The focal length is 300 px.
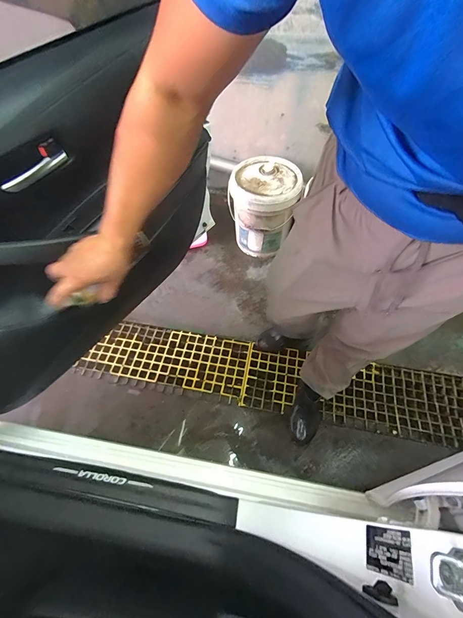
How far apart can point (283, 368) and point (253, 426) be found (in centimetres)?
25.7

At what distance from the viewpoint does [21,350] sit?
0.622 metres

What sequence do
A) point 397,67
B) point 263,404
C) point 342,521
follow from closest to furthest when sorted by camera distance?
point 397,67 < point 342,521 < point 263,404

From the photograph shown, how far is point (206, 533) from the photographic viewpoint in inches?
24.09

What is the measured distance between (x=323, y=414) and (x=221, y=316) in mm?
579

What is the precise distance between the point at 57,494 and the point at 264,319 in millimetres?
926

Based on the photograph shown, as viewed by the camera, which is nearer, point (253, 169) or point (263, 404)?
point (263, 404)

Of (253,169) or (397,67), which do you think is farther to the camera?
(253,169)

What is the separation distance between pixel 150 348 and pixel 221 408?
0.390 m

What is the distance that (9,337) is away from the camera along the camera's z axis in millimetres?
587

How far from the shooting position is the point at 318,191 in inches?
20.24

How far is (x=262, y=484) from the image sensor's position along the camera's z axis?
780mm

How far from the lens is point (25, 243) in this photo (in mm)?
536

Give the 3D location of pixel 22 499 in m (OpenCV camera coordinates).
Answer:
(-0.441, 0.403, 0.628)

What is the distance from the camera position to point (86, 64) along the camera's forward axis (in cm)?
53.5

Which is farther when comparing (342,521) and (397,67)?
(342,521)

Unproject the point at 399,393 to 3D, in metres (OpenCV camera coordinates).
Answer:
(0.657, 0.329, 1.159)

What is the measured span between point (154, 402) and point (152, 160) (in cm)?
95.1

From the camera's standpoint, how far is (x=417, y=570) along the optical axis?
34.9cm

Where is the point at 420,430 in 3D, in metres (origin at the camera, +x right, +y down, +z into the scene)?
(0.685, 0.438, 1.073)

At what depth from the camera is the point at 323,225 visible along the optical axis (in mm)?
523

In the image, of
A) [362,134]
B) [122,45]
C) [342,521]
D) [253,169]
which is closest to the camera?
[362,134]

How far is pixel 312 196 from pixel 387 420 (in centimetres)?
94.8
